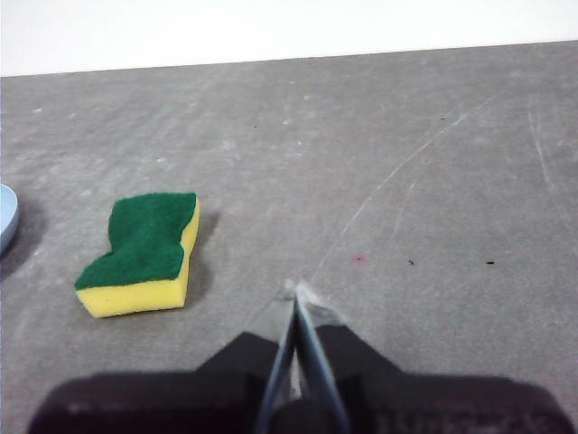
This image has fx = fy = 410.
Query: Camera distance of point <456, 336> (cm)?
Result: roughly 23.9 cm
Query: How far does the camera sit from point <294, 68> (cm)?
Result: roughly 69.4 cm
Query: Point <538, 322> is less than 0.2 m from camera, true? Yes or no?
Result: no
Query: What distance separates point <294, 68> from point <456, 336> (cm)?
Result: roughly 56.5 cm
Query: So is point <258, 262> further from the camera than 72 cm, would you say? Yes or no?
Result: no
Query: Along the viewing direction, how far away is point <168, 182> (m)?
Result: roughly 0.420 m
